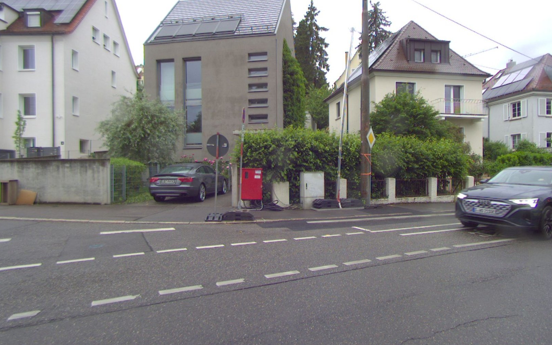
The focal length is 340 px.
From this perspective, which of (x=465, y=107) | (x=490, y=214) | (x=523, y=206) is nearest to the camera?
(x=523, y=206)

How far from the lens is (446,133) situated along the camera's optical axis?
18517 mm

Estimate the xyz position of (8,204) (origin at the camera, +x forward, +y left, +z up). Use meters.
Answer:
(10.95, 8.52, -0.97)

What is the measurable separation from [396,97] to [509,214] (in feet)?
42.2

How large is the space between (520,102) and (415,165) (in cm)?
2490

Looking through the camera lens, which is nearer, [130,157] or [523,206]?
[523,206]

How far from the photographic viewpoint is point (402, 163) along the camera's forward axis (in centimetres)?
1366

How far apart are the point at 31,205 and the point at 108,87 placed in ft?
63.0

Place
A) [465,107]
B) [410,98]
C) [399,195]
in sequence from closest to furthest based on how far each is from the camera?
1. [399,195]
2. [410,98]
3. [465,107]

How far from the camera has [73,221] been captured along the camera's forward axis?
26.5 feet

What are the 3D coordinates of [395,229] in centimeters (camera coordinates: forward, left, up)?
(794, -284, -129)

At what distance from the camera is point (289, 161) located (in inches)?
451

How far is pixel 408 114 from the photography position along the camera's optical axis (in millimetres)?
18534

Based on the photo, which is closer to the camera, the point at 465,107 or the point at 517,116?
the point at 465,107

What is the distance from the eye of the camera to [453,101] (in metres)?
23.6

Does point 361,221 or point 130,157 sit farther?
point 130,157

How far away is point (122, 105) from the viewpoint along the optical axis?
15230 mm

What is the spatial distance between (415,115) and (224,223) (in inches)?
535

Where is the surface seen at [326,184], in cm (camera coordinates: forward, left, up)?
(1229, -186, -42)

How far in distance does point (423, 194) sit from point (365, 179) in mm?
3599

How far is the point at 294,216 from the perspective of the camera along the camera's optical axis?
30.9ft

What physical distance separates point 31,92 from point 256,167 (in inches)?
790

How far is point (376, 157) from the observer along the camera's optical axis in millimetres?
13022
